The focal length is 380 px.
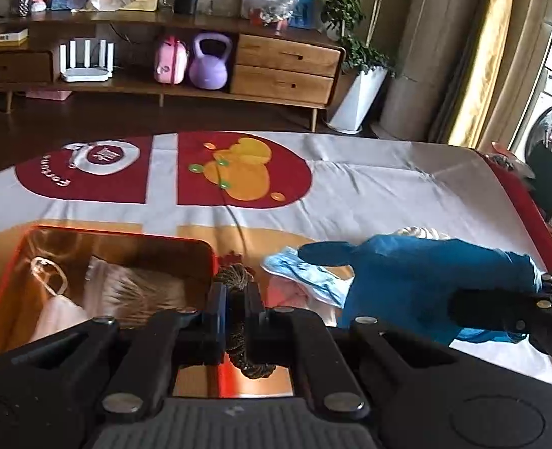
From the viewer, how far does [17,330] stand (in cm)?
27.2

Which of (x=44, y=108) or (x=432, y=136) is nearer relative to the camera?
(x=44, y=108)

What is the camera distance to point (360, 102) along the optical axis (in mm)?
1897

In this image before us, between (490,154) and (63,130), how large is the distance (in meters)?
1.604

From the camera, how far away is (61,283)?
0.326 meters

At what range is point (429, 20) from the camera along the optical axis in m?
1.633

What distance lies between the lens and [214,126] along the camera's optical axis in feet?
5.610

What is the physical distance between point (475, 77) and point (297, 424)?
197.9cm

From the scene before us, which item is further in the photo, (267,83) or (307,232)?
(267,83)

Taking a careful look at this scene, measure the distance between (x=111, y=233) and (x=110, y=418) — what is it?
302 mm

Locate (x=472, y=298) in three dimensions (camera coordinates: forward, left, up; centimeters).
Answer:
(15.8, -9.3, -3.5)

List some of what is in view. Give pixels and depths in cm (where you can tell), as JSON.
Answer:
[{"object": "brown hair scrunchie", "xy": [237, 276]}, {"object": "red tin box", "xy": [0, 294], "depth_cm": 24.0}]

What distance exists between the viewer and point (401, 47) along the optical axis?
6.014 feet

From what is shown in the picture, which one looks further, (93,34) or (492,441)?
(93,34)

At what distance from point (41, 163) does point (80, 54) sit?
1.398 meters

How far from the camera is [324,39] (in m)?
1.736

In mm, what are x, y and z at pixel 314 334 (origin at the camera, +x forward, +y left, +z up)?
(89, -10, -27)

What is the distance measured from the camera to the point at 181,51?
5.061 ft
